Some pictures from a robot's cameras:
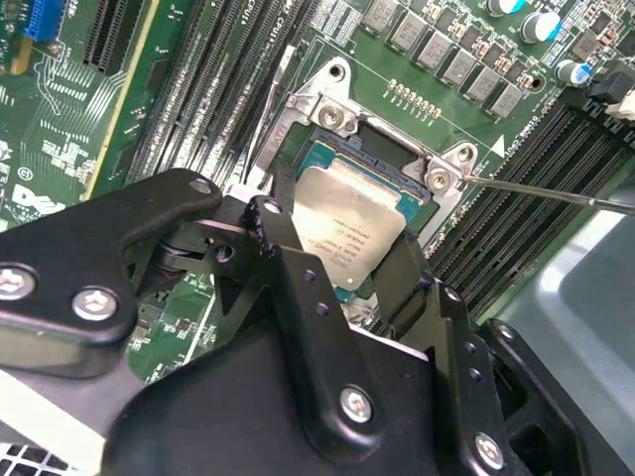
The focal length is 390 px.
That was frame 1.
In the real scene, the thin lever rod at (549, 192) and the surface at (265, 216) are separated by 81 millimeters, point to point.
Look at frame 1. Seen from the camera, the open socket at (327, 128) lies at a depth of 136 millimeters.
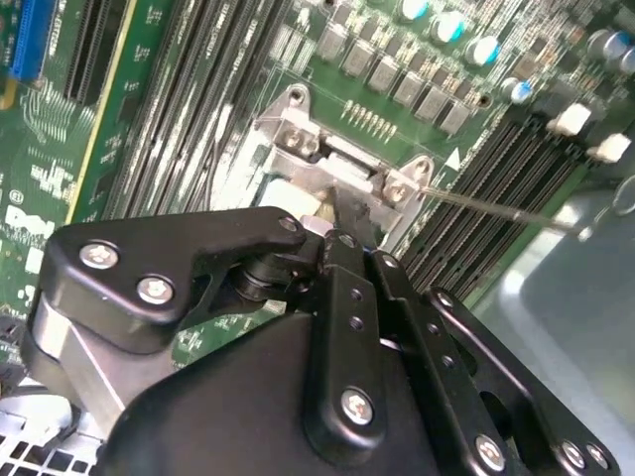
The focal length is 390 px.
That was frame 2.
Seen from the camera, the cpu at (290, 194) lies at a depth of 154 millimeters.
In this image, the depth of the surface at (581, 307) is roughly 145 millimeters.
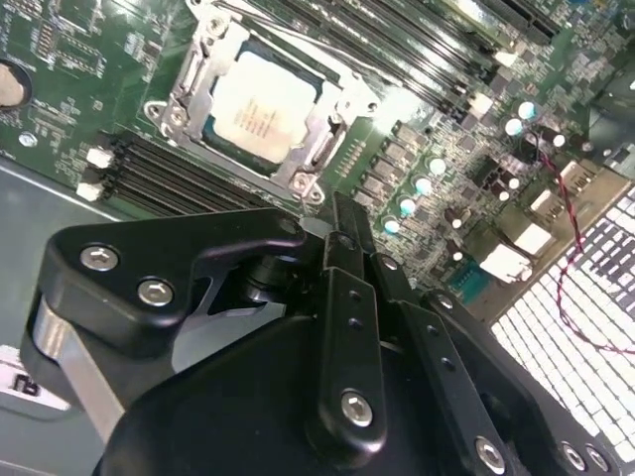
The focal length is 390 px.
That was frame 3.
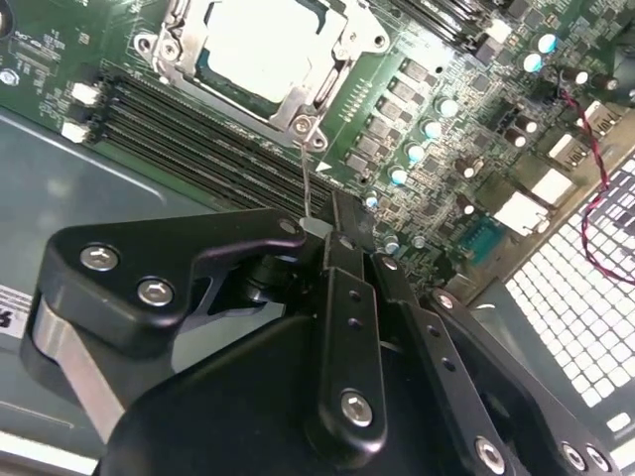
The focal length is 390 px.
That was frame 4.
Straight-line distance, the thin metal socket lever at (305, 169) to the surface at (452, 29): 97 millimeters.
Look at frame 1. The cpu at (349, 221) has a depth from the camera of 141 millimeters.
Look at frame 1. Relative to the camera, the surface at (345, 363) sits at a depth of 67 millimeters.
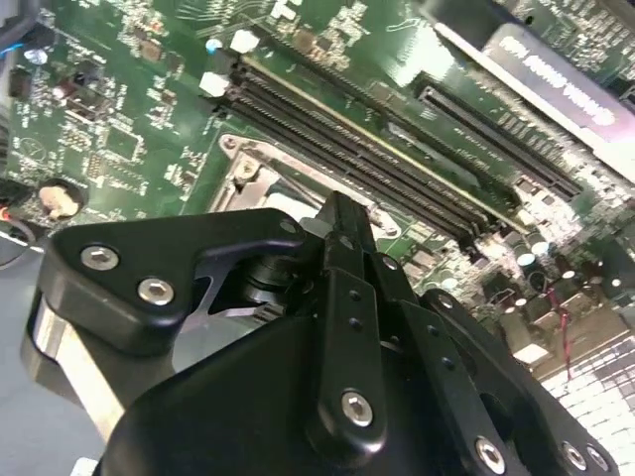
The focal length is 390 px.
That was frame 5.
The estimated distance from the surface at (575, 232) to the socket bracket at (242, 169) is 175 millimeters.
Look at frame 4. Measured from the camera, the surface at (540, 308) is 181 millimeters away.
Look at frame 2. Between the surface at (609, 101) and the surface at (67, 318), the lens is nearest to the surface at (67, 318).
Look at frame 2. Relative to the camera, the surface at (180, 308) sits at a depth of 68 millimeters.
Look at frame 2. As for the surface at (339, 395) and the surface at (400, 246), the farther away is the surface at (400, 246).
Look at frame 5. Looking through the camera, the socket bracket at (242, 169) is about 188 millimeters away.
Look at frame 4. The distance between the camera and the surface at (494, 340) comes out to 107 millimeters.
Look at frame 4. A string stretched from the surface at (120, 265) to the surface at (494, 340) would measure 95 millimeters.
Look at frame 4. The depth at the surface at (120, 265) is 71 millimeters.
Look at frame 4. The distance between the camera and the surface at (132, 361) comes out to 67 millimeters.
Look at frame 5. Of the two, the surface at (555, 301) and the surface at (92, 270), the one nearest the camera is the surface at (92, 270).
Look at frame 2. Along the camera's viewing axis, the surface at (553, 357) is 145 millimeters out.
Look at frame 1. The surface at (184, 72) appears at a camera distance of 130 millimeters.
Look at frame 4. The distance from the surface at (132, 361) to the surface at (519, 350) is 173 millimeters.
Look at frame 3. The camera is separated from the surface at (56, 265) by 66 millimeters.
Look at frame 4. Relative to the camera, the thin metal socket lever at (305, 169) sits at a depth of 215 millimeters.
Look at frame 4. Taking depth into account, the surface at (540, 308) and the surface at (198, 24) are 203 millimeters apart.
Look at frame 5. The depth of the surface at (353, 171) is 187 millimeters.
